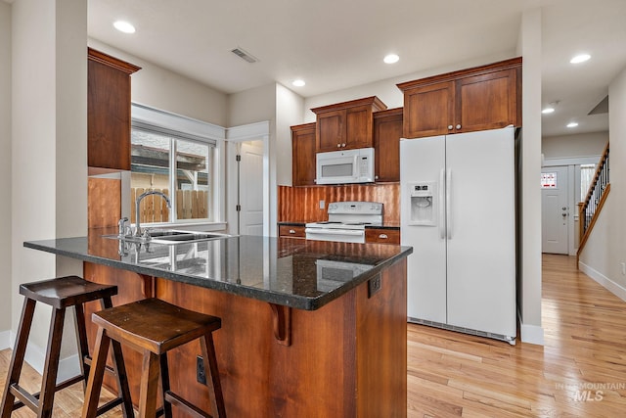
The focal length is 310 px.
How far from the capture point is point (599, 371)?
7.03ft

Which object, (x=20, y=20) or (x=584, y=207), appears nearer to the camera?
(x=20, y=20)

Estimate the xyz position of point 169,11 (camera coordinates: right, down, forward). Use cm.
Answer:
(-123, -170, 270)

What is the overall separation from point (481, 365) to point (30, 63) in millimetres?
3898

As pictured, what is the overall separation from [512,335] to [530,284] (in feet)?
1.48

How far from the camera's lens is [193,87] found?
13.6ft

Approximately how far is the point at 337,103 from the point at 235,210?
7.05 feet

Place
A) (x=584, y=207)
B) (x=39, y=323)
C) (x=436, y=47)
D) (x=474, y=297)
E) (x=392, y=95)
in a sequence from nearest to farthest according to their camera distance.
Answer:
1. (x=39, y=323)
2. (x=474, y=297)
3. (x=436, y=47)
4. (x=392, y=95)
5. (x=584, y=207)

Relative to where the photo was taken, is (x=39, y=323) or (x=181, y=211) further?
(x=181, y=211)

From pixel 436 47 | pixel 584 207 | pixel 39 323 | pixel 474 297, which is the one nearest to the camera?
pixel 39 323

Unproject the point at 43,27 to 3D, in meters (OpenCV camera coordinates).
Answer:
(-1.83, -1.23, 2.14)

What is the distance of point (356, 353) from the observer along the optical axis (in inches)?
39.9

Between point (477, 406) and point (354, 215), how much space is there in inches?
103

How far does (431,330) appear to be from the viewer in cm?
291

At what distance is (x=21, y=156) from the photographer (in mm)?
2377

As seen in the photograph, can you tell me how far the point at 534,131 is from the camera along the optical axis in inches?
102

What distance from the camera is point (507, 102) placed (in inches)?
107

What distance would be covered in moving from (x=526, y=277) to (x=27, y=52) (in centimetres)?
426

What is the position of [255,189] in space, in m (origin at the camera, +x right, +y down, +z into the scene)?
(-0.92, -0.31, 5.03)

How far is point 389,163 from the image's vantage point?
12.2ft

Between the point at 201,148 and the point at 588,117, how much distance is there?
667cm

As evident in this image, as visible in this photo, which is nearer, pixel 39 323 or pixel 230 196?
pixel 39 323

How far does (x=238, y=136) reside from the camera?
451 centimetres
